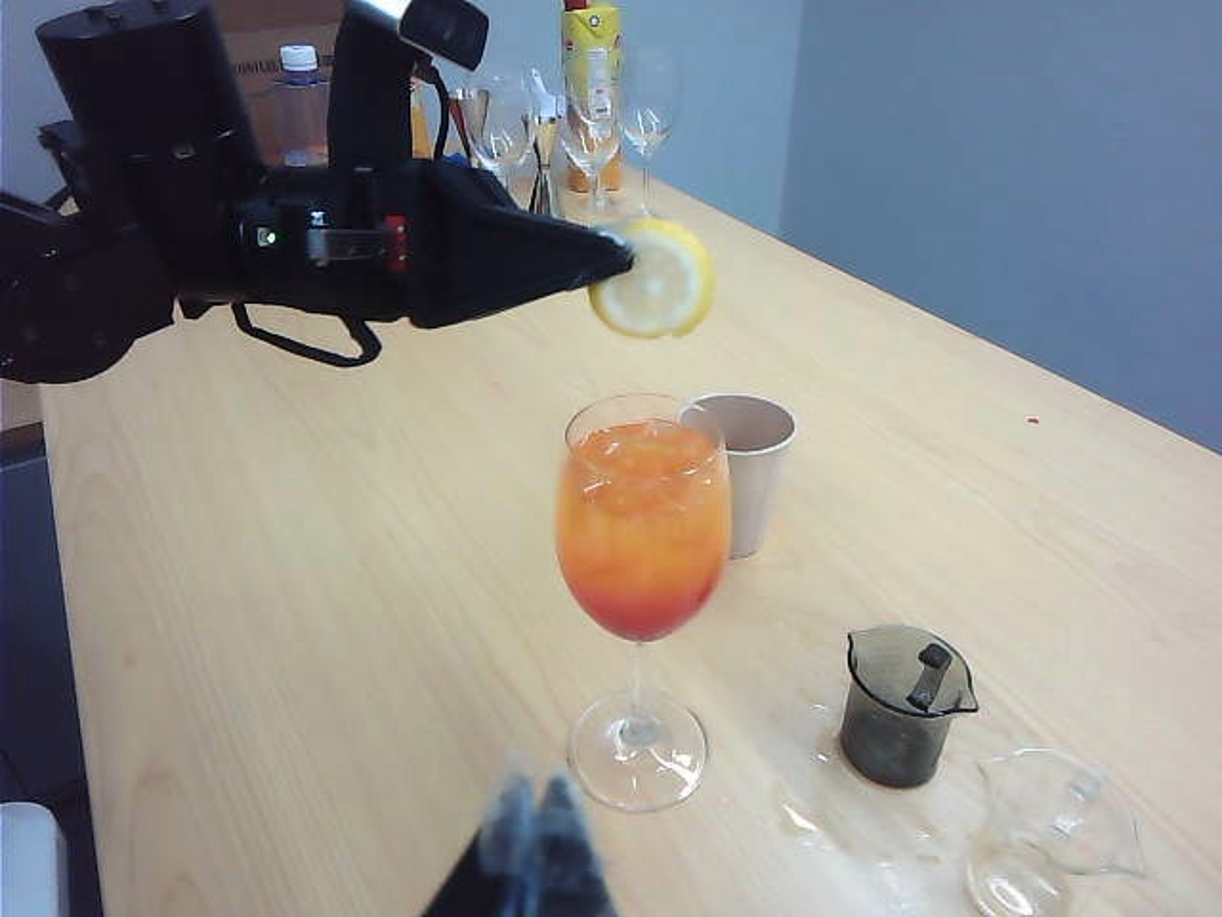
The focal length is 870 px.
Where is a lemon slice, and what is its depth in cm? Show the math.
Position in the image: (663, 297)
Endpoints: (635, 334), (679, 225)
Size in the image = sqrt((679 - 635)^2 + (334 - 225)^2) = 118 px
Physical size ≈ 4.5 cm
Distance from the camera = focal length * physical size / size in the image = 870 * 4.5 / 118 = 33.2 cm
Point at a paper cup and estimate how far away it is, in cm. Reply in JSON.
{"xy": [757, 428], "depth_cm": 58.6}
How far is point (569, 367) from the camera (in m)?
0.81
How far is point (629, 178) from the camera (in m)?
1.23
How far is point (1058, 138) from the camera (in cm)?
165.3
